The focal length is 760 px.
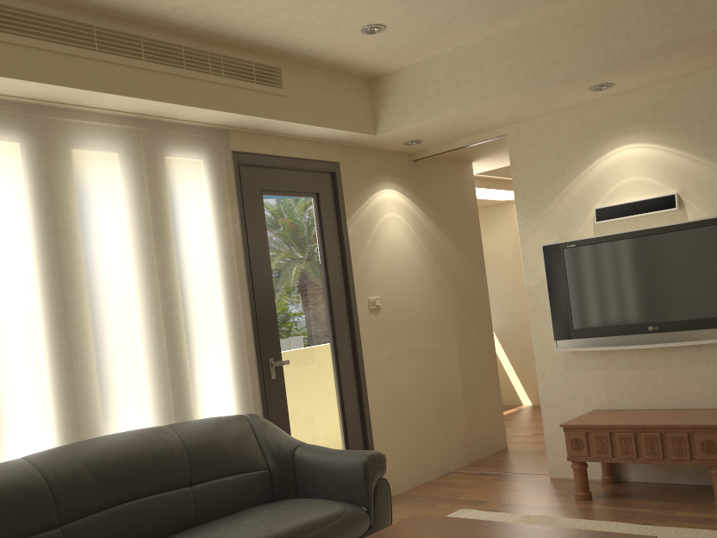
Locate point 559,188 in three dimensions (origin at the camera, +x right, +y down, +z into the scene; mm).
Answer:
(1426, -571, 5390)

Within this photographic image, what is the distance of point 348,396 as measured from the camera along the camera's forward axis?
537 centimetres

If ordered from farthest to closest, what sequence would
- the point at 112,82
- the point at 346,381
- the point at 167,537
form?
the point at 346,381, the point at 112,82, the point at 167,537

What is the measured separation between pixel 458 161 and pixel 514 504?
312 centimetres

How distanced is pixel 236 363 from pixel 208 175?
1.14 m

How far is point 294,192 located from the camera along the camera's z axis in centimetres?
525

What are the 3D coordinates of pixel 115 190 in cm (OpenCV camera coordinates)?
(-130, -42, 416)

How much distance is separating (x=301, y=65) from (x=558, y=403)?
116 inches

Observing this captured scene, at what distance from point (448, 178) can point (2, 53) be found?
393cm

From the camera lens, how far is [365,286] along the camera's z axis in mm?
5627

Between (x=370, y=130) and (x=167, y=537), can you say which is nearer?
(x=167, y=537)

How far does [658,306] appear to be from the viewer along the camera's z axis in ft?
15.9

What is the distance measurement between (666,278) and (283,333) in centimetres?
249

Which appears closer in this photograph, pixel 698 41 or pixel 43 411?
pixel 43 411

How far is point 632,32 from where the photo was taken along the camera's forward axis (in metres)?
4.24

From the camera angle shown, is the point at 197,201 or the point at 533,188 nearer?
the point at 197,201

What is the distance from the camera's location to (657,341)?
4868 mm

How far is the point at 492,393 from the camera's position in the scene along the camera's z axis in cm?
674

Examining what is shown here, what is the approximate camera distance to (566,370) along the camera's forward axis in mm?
5400

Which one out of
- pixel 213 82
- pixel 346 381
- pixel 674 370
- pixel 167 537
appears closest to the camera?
pixel 167 537

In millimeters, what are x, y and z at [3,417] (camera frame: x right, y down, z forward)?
(-1638, 686, 3559)

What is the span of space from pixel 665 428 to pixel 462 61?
8.56ft

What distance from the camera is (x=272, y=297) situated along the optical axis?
4958 millimetres
